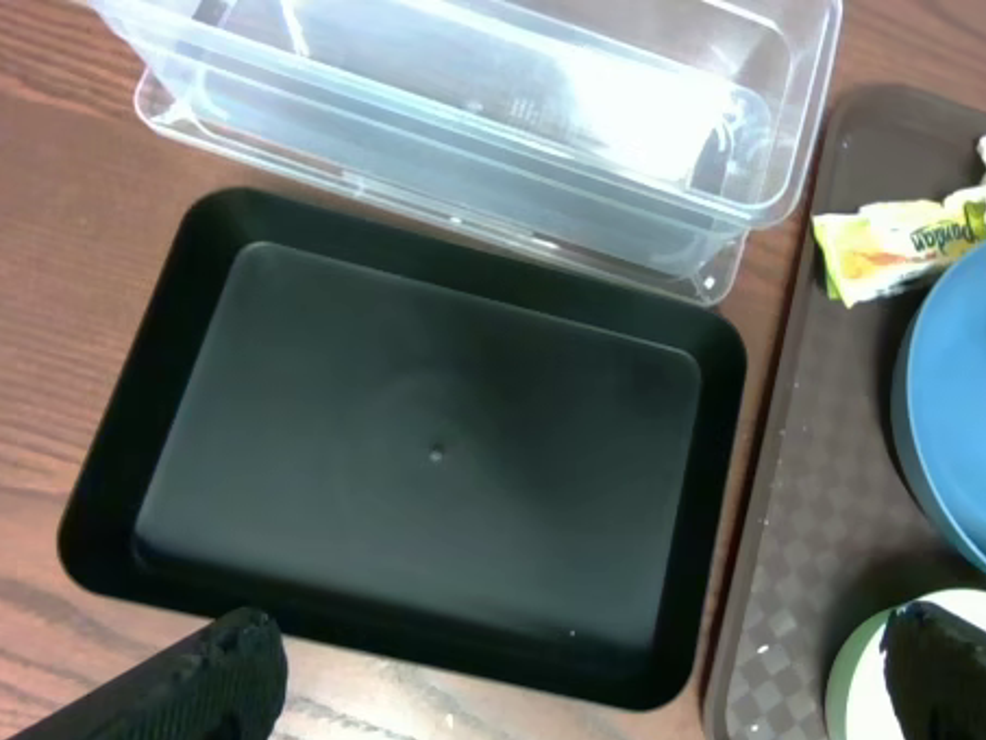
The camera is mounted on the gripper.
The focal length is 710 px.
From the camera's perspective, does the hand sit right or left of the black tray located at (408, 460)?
right
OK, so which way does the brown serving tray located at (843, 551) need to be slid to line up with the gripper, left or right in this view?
left
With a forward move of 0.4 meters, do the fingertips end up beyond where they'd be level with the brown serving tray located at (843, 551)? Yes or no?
yes
